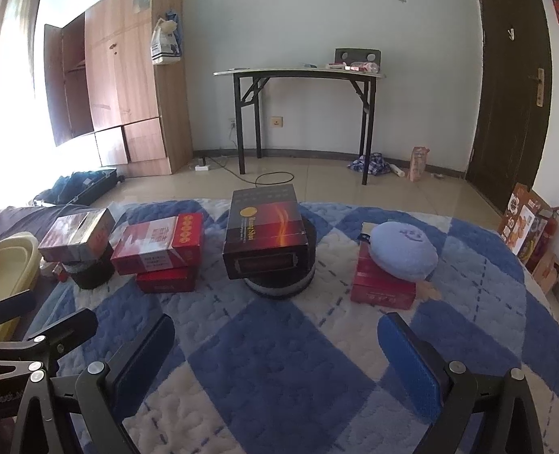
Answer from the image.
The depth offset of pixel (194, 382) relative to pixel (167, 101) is -145 centimeters.
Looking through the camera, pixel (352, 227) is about 29 centimeters away.
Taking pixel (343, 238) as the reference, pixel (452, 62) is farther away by 102 centimeters.
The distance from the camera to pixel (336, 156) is 199 centimeters.
